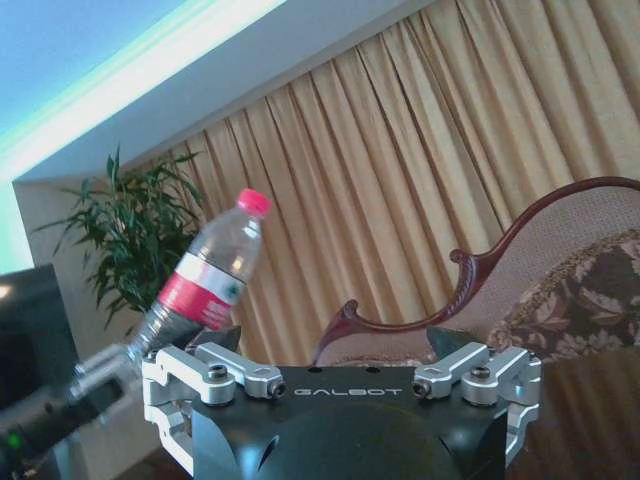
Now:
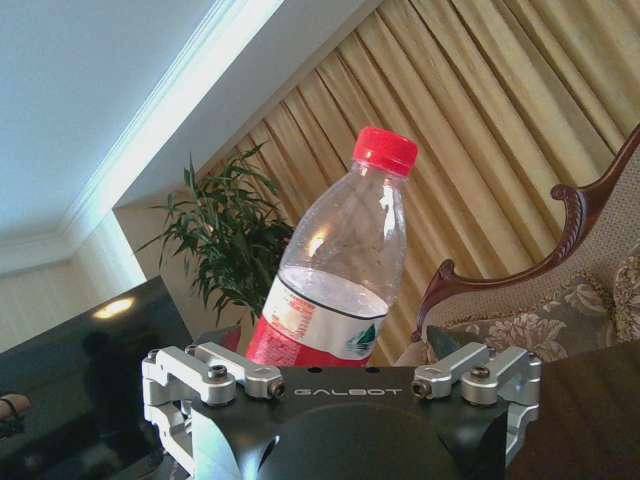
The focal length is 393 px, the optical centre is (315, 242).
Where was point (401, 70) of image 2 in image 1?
[343, 118]
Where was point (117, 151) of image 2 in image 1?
[35, 122]
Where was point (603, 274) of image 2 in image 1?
[480, 333]
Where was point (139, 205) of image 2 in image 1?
[46, 184]
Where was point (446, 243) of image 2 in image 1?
[355, 285]
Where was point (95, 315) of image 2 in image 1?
out of view
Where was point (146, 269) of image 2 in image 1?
[37, 254]
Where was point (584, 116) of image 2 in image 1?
[486, 197]
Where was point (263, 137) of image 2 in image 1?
[200, 147]
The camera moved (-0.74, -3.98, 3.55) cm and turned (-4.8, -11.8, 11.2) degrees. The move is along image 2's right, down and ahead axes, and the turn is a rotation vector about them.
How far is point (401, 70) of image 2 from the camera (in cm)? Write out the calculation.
Same point in image 1: (343, 118)
Lens distortion: small
Without the rotation = (343, 118) rotated by (4.8, 11.8, -11.2) degrees = (398, 65)
Disparity in y = 65 - 70 = -5 px, too small to triangulate
Depth ~ 230.2 cm
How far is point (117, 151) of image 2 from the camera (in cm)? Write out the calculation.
Same point in image 1: (35, 122)
Lens distortion: small
Without the rotation = (35, 122) rotated by (4.8, 11.8, -11.2) degrees = (119, 146)
Disparity in y = 146 - 151 = -5 px, too small to triangulate
Depth ~ 254.6 cm
